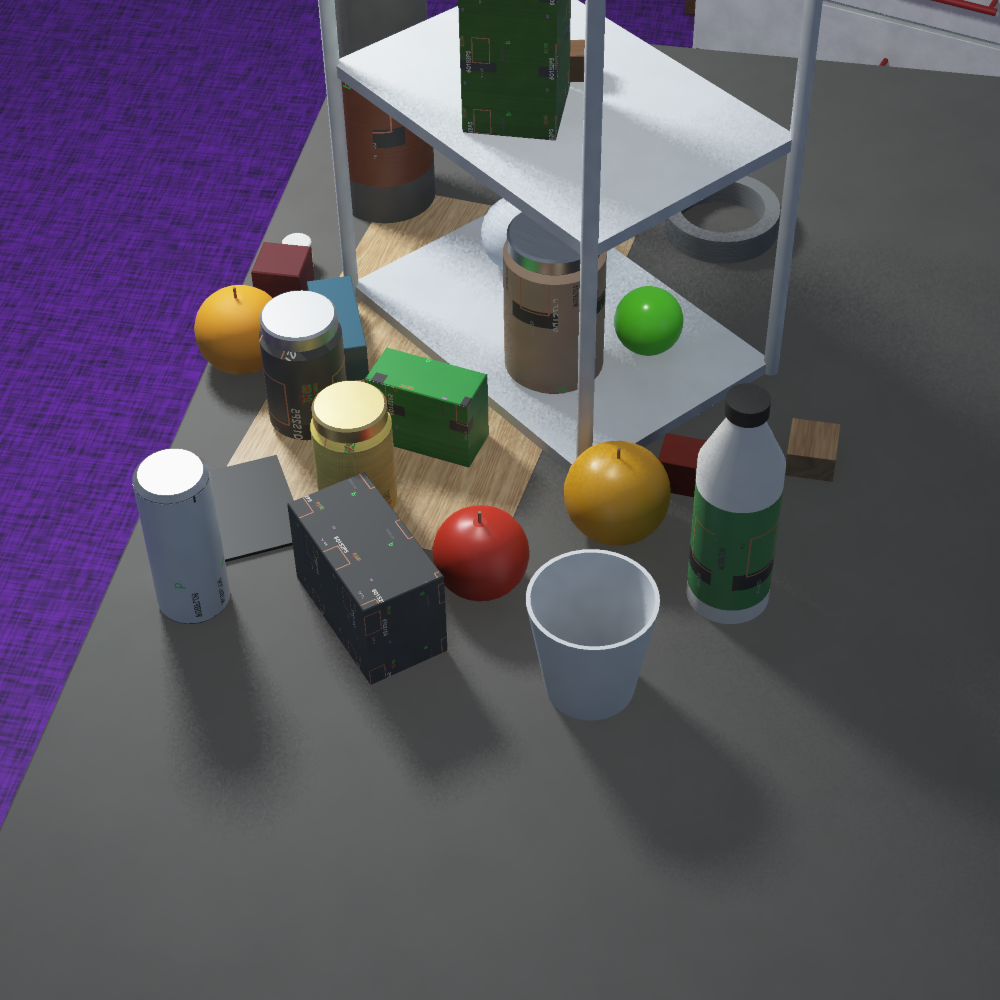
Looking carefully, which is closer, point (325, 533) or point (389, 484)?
point (325, 533)

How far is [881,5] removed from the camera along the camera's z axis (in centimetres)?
279.1

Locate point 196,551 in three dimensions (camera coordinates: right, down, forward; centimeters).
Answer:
(-21.3, 3.6, 134.7)

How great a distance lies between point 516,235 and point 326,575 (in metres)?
0.31

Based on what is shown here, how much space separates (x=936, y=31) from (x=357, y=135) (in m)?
1.39

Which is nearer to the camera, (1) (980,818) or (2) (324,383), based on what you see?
(1) (980,818)

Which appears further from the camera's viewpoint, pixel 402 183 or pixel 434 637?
pixel 402 183

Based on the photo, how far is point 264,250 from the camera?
1640mm

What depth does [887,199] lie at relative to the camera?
5.729 ft

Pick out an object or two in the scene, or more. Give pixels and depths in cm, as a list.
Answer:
- cube [681,462]: 146.6 cm
- box [433,405]: 147.7 cm

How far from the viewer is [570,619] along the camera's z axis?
1.35 metres

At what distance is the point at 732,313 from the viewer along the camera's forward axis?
64.49 inches

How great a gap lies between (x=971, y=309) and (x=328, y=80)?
22.71 inches

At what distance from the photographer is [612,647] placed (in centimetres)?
126.2

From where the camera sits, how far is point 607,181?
1384 mm

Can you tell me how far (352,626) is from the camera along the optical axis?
1.34 m

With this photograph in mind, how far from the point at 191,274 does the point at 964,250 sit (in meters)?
1.45

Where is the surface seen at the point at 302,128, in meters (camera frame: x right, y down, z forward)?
(-0.320, -0.601, 3.111)
